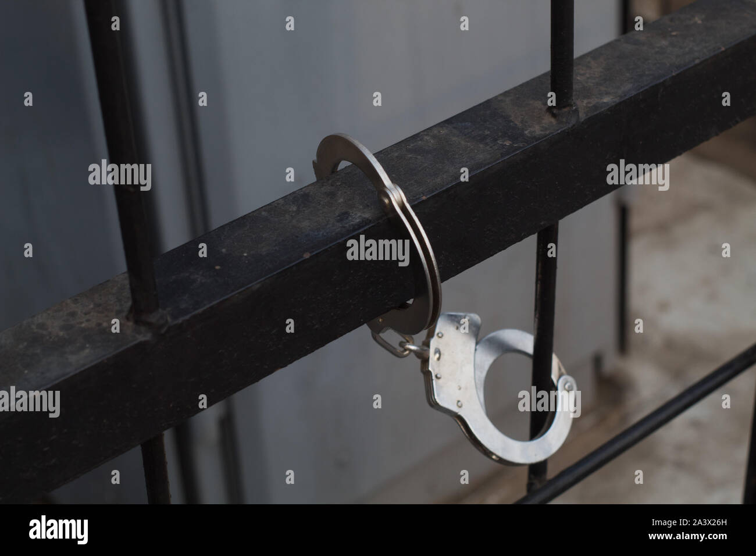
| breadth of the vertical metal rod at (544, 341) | 1.0 centimetres |
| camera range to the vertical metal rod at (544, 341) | 80.9 centimetres |
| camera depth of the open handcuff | 78.6 centimetres |
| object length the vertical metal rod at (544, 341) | 14.5 centimetres |
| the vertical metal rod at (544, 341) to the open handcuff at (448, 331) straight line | 5.9 centimetres |
